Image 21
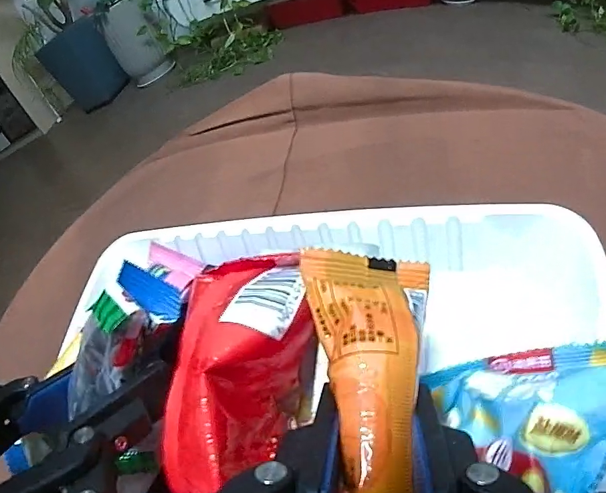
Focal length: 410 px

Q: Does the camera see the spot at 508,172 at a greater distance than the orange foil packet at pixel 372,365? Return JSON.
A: {"answer": true}
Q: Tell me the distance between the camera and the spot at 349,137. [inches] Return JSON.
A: {"answer_in": 10.3}
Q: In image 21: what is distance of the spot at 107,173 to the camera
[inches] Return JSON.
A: {"answer_in": 58.3}
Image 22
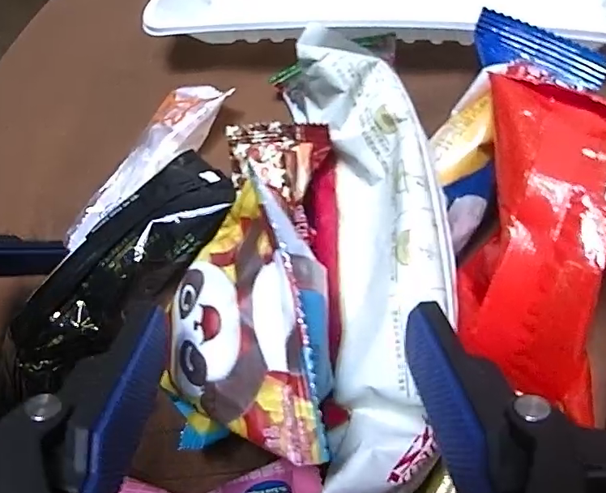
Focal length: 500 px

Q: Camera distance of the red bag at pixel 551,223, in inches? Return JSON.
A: {"answer_in": 4.6}
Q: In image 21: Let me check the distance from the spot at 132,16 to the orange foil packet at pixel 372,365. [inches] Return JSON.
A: {"answer_in": 82.3}
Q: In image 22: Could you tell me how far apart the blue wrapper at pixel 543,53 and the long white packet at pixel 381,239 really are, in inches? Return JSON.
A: {"answer_in": 3.6}
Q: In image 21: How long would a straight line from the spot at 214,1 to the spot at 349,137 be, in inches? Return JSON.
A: {"answer_in": 67.5}
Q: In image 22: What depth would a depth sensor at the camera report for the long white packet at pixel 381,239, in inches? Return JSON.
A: {"answer_in": 5.5}
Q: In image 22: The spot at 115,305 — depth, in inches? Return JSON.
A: {"answer_in": 7.2}
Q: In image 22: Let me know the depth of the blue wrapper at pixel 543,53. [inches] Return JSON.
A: {"answer_in": 5.9}
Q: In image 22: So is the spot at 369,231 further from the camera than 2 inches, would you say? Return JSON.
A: {"answer": true}
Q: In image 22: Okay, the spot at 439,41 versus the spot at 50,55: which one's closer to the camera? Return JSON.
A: {"answer": "spot at 439,41"}
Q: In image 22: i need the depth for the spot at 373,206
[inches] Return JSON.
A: {"answer_in": 5.7}
